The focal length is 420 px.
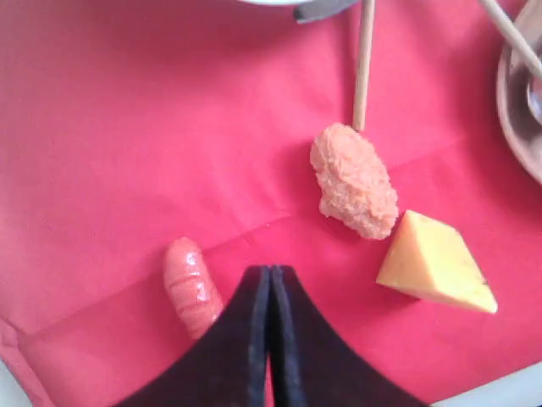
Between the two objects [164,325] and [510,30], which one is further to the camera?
[164,325]

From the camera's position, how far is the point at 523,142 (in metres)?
0.227

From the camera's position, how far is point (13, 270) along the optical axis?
0.264m

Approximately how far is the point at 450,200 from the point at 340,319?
97 mm

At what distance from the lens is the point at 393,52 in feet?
0.765

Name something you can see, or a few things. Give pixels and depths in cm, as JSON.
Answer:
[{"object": "sausage", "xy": [190, 287], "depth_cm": 23.7}]

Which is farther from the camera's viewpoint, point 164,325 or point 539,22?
point 164,325

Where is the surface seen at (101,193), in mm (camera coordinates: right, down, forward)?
(-102, 6, 255)

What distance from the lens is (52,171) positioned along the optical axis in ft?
0.833

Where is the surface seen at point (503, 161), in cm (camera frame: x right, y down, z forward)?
(13.3, -1.3, 23.9)

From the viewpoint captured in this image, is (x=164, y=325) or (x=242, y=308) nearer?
(x=242, y=308)

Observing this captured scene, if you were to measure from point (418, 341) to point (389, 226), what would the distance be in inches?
3.20

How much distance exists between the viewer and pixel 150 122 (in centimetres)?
24.6

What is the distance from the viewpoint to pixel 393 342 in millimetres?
259

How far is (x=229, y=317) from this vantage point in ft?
0.285

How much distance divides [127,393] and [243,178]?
0.515 ft

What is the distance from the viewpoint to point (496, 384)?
0.856ft

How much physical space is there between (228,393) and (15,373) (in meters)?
0.273
